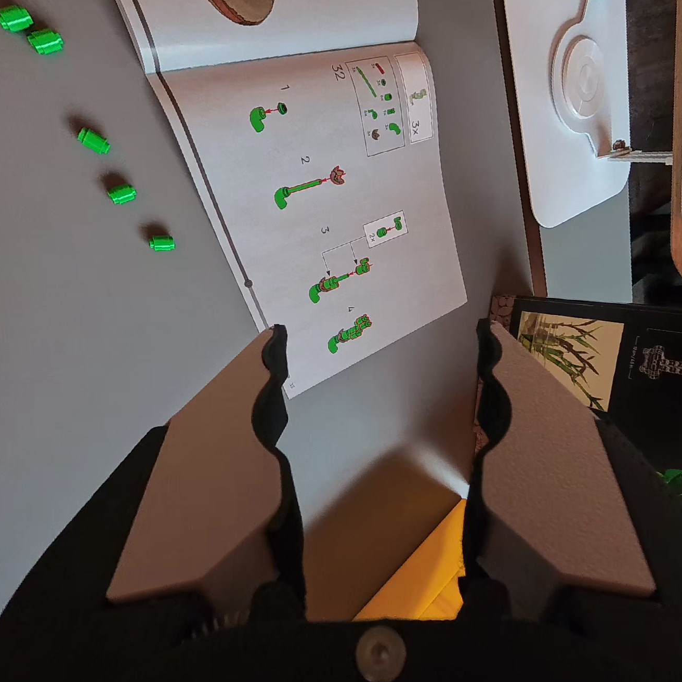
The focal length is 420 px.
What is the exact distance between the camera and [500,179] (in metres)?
0.351

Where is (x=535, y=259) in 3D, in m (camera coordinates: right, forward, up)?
(0.195, 0.397, 0.080)

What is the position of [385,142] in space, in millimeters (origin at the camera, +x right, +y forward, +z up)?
(34, 292, 134)

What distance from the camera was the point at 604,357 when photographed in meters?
0.279

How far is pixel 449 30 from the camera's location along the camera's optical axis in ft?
1.000

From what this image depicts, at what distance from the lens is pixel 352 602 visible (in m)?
0.352

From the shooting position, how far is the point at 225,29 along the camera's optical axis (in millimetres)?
235

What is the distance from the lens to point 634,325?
262 mm

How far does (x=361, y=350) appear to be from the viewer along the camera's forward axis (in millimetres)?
315

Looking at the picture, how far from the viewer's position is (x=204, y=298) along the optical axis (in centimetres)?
25.9

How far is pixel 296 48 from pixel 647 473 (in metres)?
0.281

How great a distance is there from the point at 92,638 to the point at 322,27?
0.985 ft

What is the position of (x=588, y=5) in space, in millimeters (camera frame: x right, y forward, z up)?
(217, 355, 288)

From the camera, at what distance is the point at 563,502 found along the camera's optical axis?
67mm
